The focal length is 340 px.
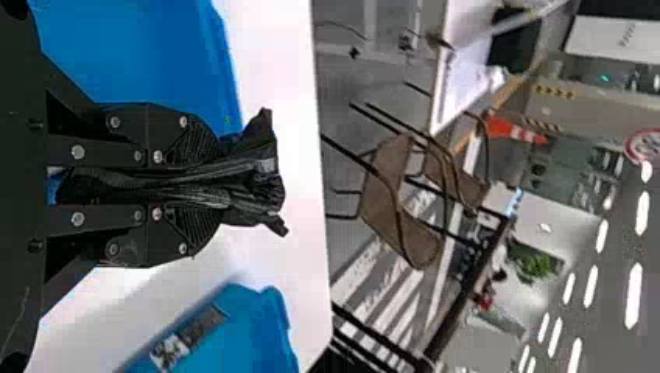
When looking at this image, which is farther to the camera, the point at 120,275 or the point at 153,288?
the point at 153,288

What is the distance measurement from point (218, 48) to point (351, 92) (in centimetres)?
173.0

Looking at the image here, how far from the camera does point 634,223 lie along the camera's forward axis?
660.0 cm

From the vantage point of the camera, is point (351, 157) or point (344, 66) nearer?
point (351, 157)

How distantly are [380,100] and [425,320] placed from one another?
5293mm

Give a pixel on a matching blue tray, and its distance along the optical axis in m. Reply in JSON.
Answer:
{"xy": [265, 327], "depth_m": 0.535}

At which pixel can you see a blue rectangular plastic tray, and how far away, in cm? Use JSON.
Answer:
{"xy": [217, 70], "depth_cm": 27.2}

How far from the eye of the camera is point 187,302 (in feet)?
1.42

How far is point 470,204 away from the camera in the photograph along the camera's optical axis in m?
2.07

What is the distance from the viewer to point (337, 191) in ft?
7.04

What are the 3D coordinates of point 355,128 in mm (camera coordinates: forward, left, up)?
(2099, -157, 355)

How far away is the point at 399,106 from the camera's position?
2477 mm

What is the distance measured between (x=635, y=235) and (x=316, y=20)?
25.185 feet

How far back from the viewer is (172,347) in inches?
15.76

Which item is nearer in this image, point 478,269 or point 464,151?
point 478,269

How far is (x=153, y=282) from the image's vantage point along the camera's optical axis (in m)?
0.38

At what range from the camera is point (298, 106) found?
47.2 centimetres

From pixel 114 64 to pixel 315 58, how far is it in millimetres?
1420

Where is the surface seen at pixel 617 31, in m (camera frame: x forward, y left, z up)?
(7.196, -6.175, 3.314)
